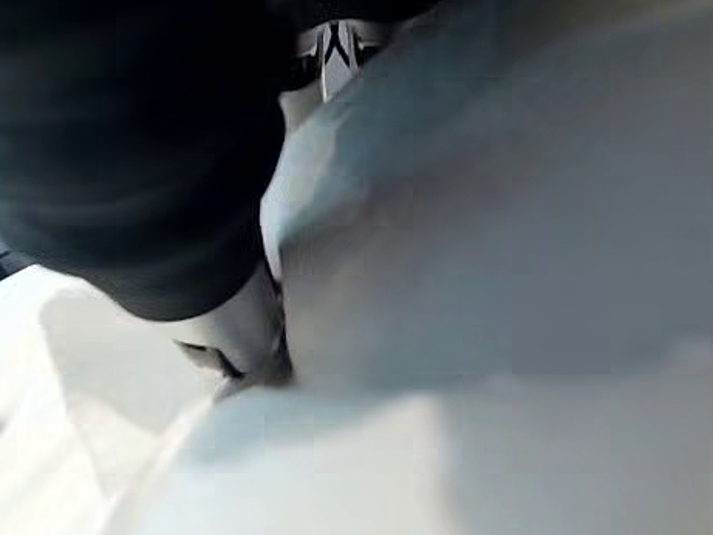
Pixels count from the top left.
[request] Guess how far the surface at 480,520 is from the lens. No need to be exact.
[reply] 98 millimetres
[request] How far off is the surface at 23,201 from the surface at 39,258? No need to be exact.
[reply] 17 millimetres
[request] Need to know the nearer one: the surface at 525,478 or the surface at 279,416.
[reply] the surface at 525,478
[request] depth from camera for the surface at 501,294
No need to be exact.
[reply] 122 millimetres
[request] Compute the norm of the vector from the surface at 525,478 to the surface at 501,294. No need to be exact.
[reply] 42 millimetres
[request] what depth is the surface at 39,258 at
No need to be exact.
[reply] 87 millimetres
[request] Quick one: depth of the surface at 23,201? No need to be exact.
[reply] 95 millimetres
